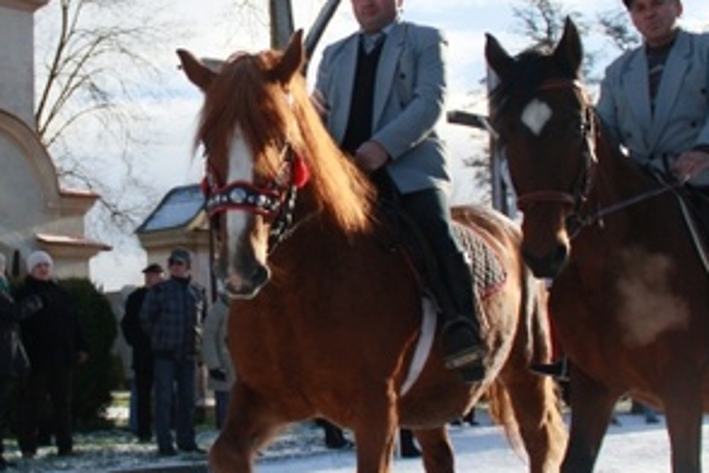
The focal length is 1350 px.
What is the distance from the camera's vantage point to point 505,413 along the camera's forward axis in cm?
800

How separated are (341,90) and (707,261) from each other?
1949mm

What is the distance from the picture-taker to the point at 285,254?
5718 millimetres

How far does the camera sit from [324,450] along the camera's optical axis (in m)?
16.5

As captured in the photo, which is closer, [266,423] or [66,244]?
[266,423]

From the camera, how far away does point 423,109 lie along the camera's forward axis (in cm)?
647

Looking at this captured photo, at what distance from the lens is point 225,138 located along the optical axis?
17.4 feet

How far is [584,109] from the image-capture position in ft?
19.7

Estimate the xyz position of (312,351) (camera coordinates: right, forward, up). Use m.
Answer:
(-0.18, 5.72, -0.48)

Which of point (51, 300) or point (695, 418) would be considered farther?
point (51, 300)

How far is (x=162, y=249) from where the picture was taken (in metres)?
25.8

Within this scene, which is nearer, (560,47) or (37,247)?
(560,47)

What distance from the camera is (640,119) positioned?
703 centimetres

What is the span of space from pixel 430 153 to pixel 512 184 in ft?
2.57

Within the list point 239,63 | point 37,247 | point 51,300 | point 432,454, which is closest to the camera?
point 239,63

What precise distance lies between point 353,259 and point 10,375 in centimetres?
919

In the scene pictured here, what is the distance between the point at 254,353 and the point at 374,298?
57 centimetres

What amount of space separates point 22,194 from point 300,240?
2001 cm

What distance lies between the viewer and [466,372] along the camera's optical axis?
641cm

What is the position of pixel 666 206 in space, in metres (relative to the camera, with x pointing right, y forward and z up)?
(1.41, 6.33, 0.14)

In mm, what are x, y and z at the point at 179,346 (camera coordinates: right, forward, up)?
(-2084, 16010, -1311)

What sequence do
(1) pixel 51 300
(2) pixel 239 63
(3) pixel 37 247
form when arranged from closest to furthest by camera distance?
(2) pixel 239 63
(1) pixel 51 300
(3) pixel 37 247

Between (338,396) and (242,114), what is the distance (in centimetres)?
131
